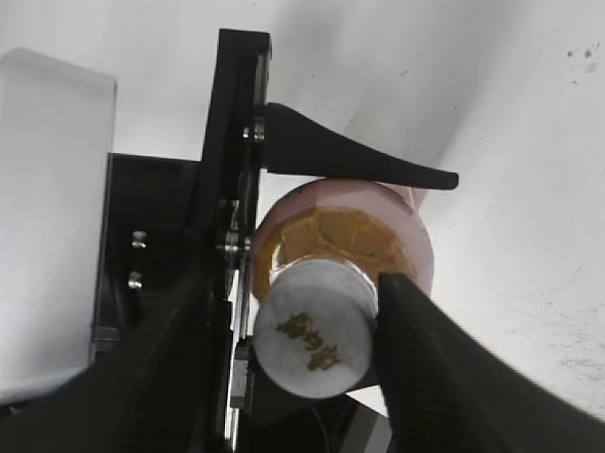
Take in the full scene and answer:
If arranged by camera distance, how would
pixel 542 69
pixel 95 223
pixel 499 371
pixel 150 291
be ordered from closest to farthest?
1. pixel 499 371
2. pixel 95 223
3. pixel 150 291
4. pixel 542 69

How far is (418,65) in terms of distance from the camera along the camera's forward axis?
303 millimetres

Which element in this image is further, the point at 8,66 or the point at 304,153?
the point at 304,153

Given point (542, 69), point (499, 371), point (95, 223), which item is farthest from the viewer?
point (542, 69)

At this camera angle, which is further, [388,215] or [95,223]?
[388,215]

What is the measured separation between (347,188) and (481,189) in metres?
0.166

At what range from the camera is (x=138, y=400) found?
0.072 metres

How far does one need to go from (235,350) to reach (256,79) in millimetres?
100

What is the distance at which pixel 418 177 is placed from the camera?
185mm

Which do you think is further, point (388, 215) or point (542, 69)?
point (542, 69)

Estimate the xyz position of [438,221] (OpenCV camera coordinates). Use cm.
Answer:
(8.6, -0.3, 32.2)

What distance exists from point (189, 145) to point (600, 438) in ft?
1.039

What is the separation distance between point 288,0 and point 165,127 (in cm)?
11.8

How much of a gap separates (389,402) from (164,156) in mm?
282

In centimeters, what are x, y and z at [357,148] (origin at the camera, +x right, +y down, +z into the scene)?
(1.9, -2.7, 17.6)

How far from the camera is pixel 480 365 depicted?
0.081 meters

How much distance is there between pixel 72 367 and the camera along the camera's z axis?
11.2 centimetres

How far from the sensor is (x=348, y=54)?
1.017ft

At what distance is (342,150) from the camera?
17.4 centimetres

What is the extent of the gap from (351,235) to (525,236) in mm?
193

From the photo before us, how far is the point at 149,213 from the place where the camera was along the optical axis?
162mm

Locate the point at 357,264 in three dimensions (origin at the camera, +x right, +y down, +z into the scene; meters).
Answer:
(0.018, 0.012, 0.160)

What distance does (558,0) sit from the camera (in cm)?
27.9
